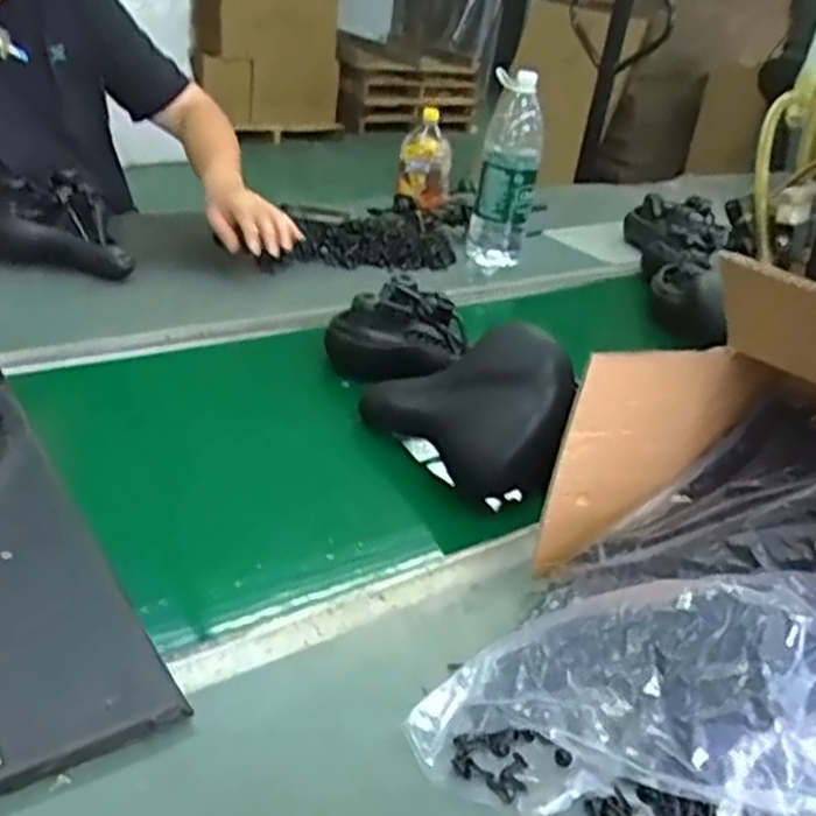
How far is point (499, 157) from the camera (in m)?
1.432
